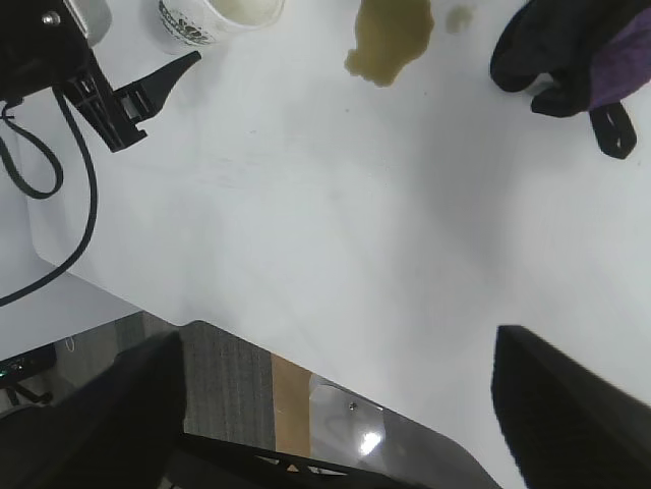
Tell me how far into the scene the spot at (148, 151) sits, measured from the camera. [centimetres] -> Around 56.7 cm.
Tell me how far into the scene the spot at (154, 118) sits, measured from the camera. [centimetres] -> Around 55.0 cm.
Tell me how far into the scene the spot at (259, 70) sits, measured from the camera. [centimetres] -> Around 44.7 cm.
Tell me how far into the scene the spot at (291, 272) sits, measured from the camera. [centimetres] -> Around 46.7 cm.
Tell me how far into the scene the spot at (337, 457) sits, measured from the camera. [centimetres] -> Around 47.8 cm.
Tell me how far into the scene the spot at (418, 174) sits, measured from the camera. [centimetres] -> Around 37.1 cm.
